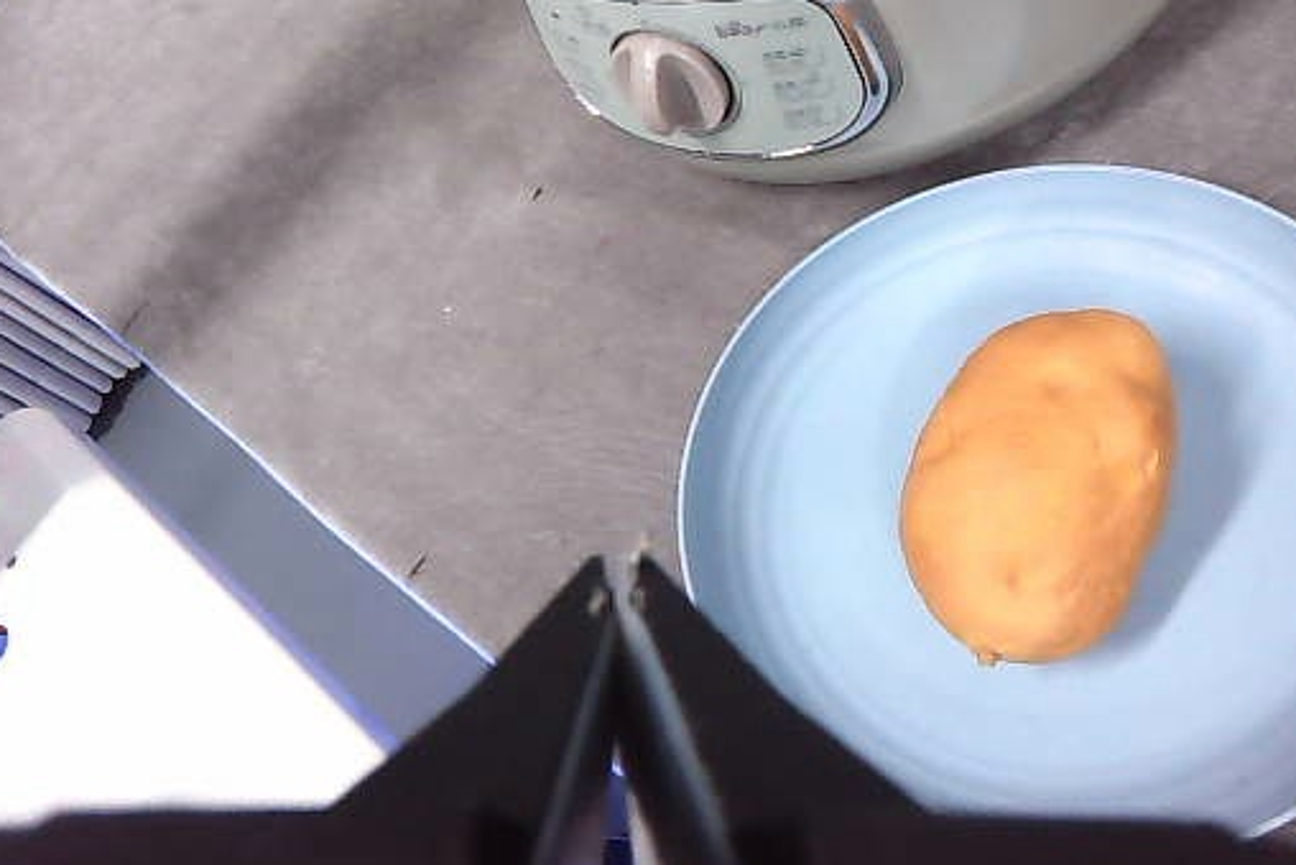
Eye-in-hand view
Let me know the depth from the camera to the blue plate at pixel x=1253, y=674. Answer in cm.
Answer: 28.7 cm
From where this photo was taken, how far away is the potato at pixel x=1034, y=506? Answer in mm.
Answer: 274 mm
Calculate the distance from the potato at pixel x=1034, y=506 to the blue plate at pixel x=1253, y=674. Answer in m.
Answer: 0.074 m
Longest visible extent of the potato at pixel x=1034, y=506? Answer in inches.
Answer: 3.7 in
